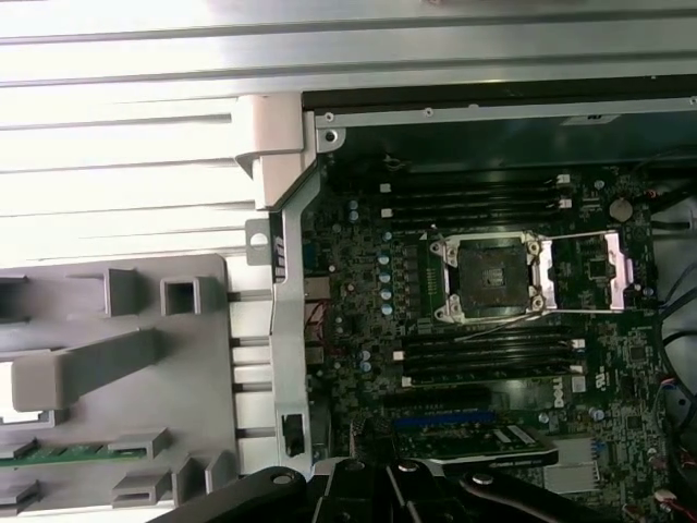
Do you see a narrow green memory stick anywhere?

Yes.

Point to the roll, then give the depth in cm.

No roll in view, so I can't say.

